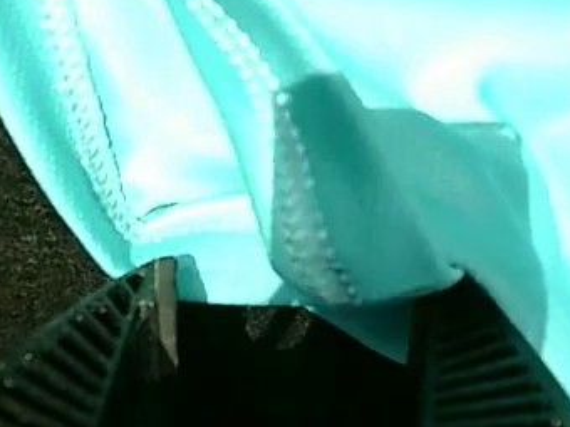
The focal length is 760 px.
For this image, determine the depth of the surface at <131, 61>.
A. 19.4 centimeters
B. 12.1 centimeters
B

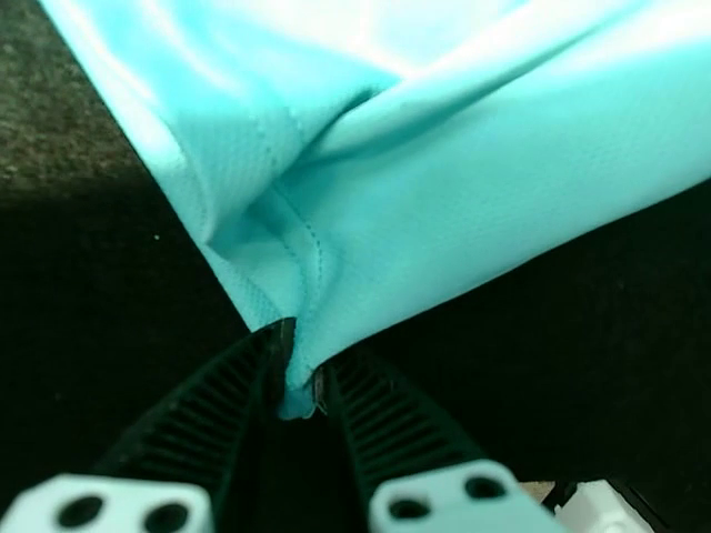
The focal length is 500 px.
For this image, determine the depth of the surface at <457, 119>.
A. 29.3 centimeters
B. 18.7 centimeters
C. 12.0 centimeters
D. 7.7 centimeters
C

